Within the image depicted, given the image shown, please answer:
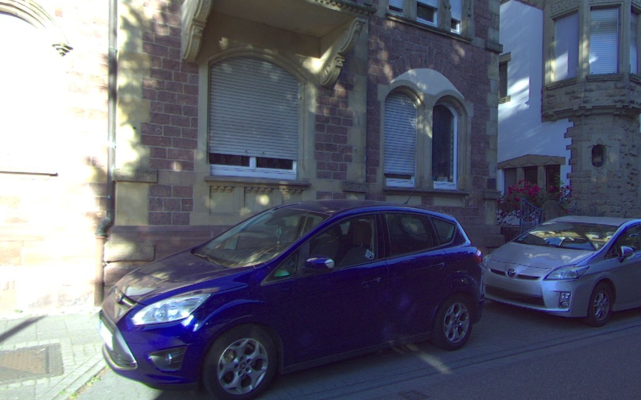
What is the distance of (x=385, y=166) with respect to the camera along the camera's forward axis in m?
9.64

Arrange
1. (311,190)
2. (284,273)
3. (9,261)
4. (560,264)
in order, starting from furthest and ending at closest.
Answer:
(311,190) → (560,264) → (9,261) → (284,273)

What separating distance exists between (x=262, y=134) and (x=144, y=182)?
7.00ft

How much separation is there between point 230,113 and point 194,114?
66cm

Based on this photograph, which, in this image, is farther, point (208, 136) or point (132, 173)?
point (208, 136)

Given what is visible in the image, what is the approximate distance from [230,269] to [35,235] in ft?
12.3

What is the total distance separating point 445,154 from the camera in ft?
37.2

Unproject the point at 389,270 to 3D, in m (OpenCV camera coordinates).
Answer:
(0.67, 0.67, 4.50)

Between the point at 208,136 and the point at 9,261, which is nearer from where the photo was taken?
the point at 9,261

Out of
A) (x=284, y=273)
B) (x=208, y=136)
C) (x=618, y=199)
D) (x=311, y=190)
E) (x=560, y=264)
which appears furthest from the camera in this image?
(x=618, y=199)

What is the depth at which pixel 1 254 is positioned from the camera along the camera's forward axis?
18.9ft

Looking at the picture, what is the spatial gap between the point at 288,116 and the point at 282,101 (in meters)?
0.27

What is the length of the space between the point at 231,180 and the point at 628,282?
6.19m

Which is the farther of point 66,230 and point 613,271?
point 613,271

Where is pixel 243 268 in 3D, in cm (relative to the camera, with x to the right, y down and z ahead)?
(-65, 55, 377)

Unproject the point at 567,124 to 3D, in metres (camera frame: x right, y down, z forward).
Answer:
(7.90, -2.33, 14.84)

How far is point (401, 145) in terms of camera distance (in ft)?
32.3

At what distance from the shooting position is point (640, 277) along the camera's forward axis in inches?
279

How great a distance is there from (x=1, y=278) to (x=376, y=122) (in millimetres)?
6728

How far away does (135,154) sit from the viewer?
6.51 meters

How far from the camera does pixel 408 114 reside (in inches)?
393

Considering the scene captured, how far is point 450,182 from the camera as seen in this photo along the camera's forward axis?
423 inches

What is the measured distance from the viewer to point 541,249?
269 inches
